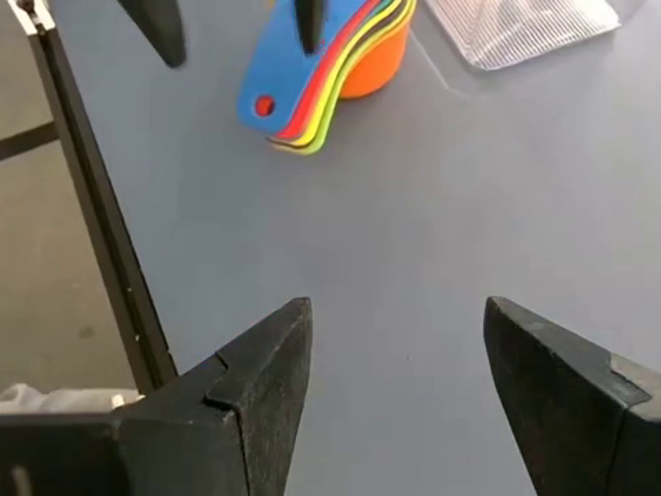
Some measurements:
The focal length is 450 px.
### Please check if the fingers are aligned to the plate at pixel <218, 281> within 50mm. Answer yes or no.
I can't spot any plate.

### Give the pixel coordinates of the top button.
I can't spot any top button.

### Can you see the measuring cups? Answer yes or no.
yes

